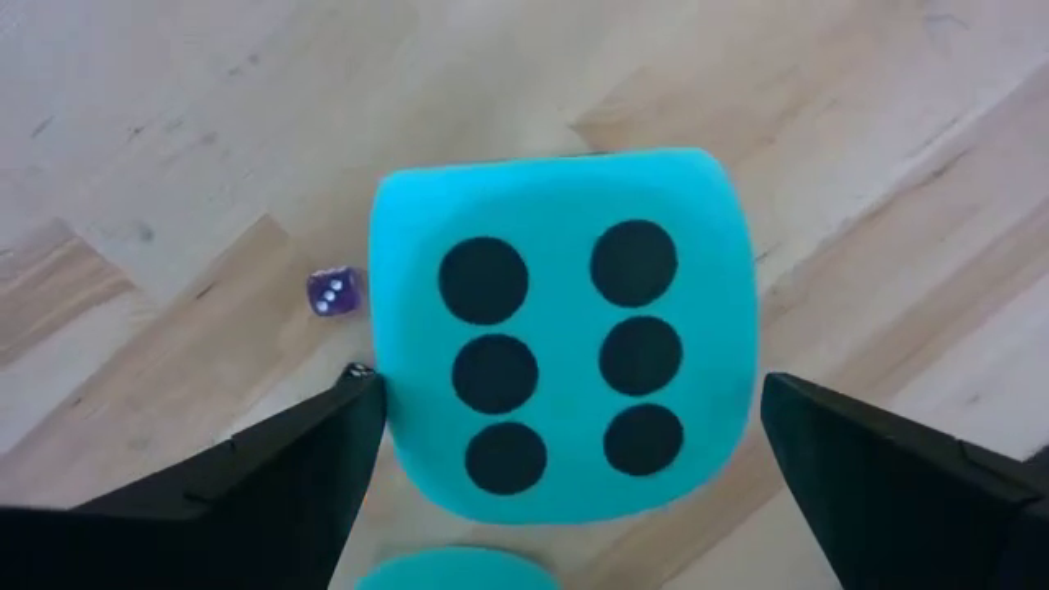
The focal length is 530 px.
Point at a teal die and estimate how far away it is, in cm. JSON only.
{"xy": [561, 335], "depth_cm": 10.7}
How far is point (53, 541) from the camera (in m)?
0.040
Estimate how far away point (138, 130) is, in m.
0.160
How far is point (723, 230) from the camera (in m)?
0.106
